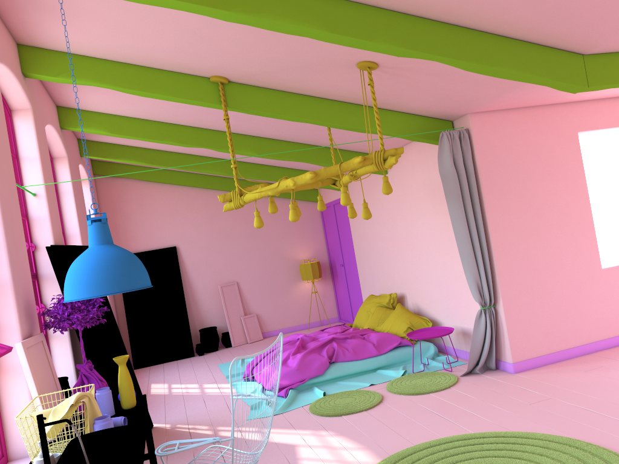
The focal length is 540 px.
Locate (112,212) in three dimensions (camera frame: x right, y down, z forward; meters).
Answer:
(-3.90, -0.50, 10.60)

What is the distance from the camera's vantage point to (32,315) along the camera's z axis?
398 cm

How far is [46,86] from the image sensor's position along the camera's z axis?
6260 mm

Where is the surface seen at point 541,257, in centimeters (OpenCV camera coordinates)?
(264, 22, 611)

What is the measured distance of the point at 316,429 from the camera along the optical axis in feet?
17.1

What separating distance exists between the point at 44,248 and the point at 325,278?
7.11 m

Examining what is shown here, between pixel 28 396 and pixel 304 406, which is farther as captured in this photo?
pixel 304 406

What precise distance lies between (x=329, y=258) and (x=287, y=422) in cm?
630

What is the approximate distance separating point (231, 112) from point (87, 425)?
14.5ft

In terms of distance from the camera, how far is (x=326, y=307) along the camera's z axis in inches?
459

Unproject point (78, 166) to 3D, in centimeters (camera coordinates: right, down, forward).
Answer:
(-357, -111, 827)

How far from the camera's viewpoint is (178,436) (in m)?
5.73

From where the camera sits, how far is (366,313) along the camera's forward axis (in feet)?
27.9

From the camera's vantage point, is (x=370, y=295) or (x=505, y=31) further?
(x=370, y=295)

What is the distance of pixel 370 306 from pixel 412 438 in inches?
156

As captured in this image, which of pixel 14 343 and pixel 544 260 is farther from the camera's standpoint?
pixel 544 260

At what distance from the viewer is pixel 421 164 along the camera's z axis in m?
7.17

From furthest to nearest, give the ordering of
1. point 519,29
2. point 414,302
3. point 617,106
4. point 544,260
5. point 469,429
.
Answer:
point 414,302, point 617,106, point 544,260, point 469,429, point 519,29

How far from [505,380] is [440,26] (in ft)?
12.2

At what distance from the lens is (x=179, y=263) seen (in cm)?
1089

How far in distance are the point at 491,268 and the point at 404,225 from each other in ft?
6.84

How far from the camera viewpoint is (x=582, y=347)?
6176 millimetres

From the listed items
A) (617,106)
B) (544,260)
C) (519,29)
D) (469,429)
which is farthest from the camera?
(617,106)
